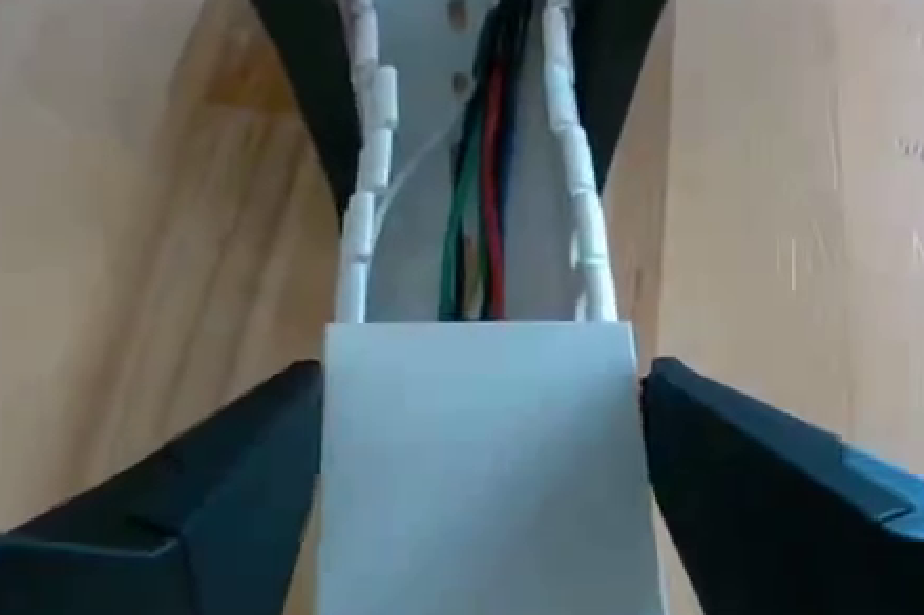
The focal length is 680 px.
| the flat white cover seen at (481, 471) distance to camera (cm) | 9 |
